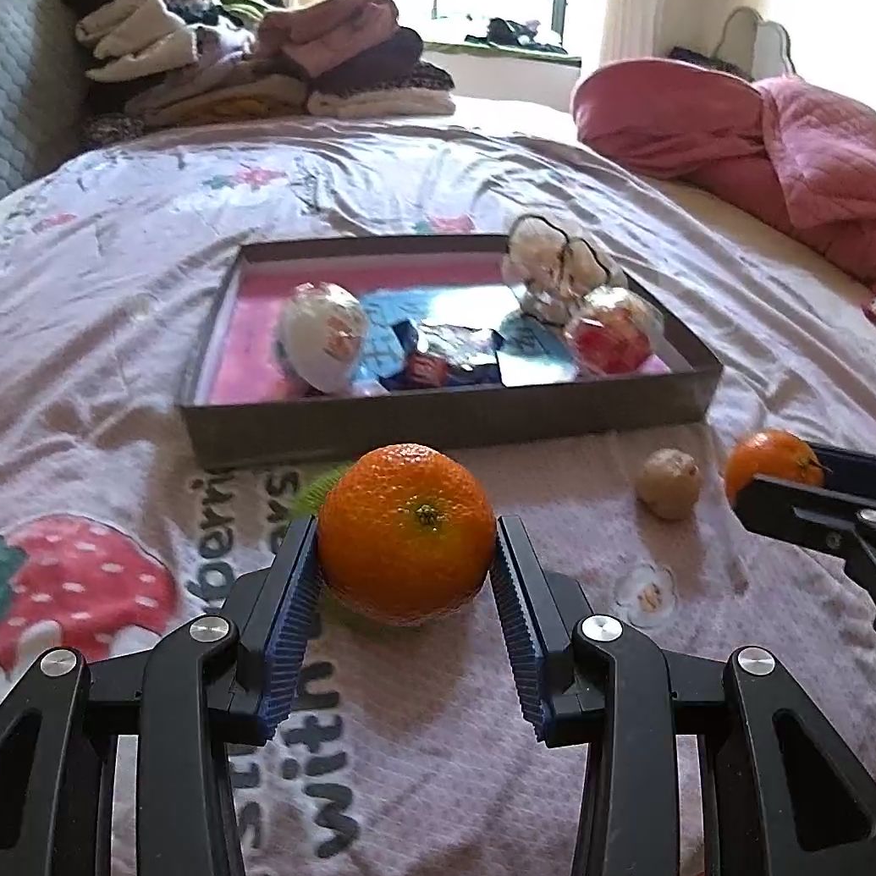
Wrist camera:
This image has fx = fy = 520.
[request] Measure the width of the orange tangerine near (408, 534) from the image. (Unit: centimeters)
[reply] 3.7 centimeters
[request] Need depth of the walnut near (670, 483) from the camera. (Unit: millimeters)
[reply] 214 millimeters
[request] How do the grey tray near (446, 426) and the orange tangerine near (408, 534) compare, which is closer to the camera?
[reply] The orange tangerine
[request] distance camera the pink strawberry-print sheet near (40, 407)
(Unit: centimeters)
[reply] 26.5 centimeters
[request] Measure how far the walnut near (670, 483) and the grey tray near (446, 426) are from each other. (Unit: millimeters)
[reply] 111 millimeters
